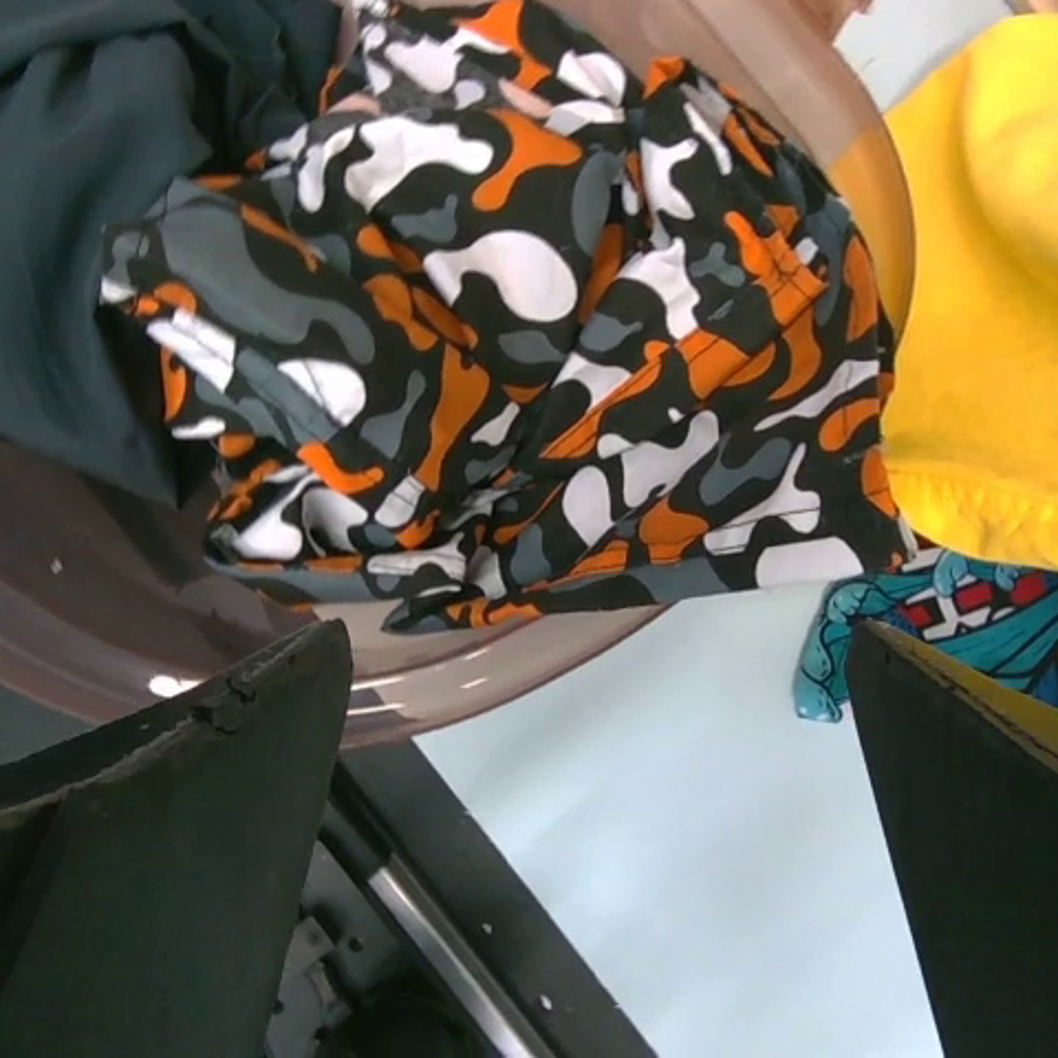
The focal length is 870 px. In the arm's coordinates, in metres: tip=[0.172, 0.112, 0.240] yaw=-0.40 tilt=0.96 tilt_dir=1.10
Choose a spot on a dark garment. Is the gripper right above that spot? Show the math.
Dark garment: pixel (45, 115)
Going straight down, the gripper lands at: (564, 605)
Gap right in the image ≈ -0.156 m
Gap up in the image ≈ 0.146 m
Image right, in the arm's axes = (cos(yaw), sin(yaw)) = (cos(-0.40), sin(-0.40)) = (0.921, -0.389)
Image up, in the arm's axes = (-sin(yaw), cos(yaw)) = (0.389, 0.921)
Move = gap right × image right + gap up × image up = -0.156 × (0.921, -0.389) + 0.146 × (0.389, 0.921) = (-0.087, 0.195) m
Target = tip + move = (0.172, 0.112) + (-0.087, 0.195) = (0.085, 0.307) m
Distance to move = √((-0.087)² + 0.195²) = 0.214 m
Lined up (within 0.02 m)? 0.214 ≥ 0.02, so no
